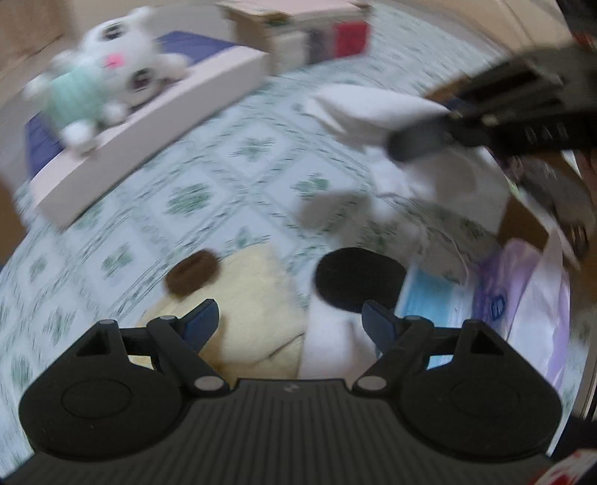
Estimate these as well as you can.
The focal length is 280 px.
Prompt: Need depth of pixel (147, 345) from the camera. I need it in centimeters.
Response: Approx. 8.2 centimeters.

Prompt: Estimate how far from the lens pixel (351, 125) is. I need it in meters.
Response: Approx. 0.137 meters.

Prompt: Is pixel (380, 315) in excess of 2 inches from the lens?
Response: Yes.

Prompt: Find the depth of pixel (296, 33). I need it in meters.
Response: Approx. 0.347 meters.

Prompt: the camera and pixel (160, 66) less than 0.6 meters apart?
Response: Yes.

